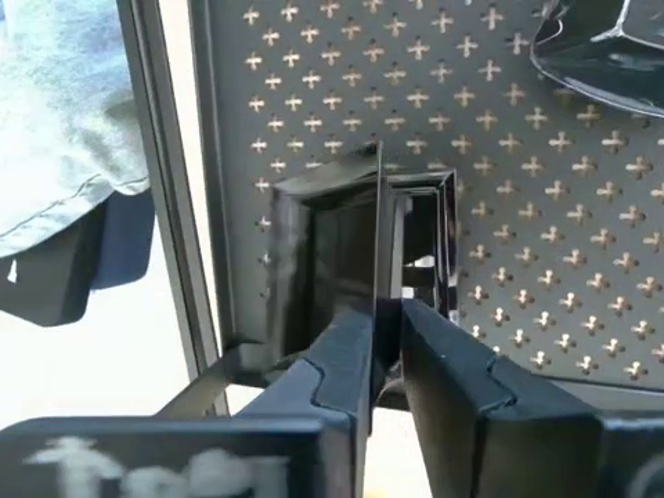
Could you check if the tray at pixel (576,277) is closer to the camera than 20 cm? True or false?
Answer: true
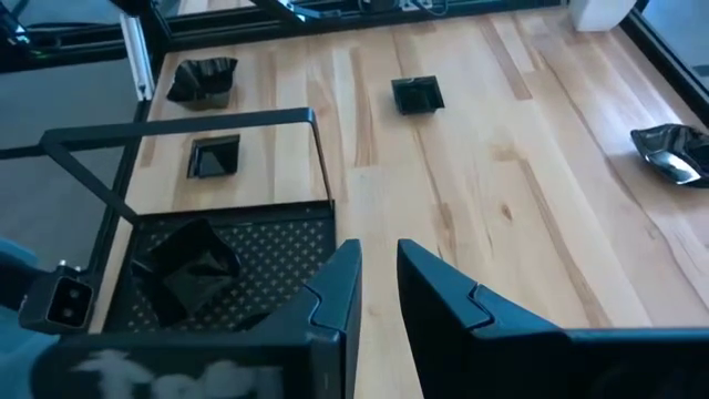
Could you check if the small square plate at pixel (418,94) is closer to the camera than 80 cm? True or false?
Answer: true
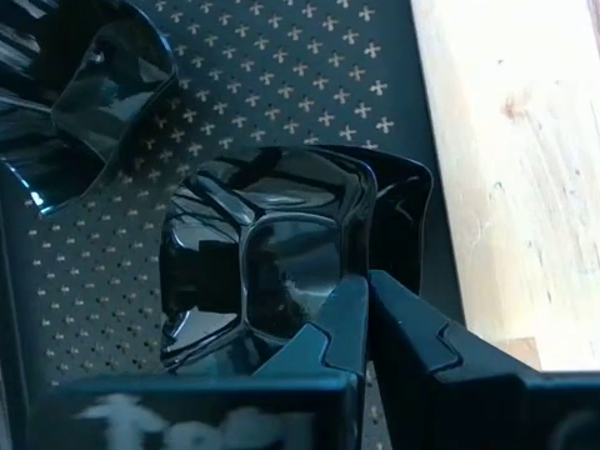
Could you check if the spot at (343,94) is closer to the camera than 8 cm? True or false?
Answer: false
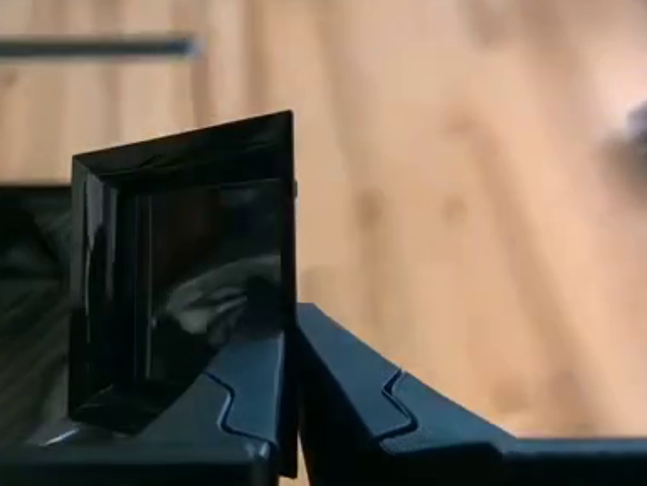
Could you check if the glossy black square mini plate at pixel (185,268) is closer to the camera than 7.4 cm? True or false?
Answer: false
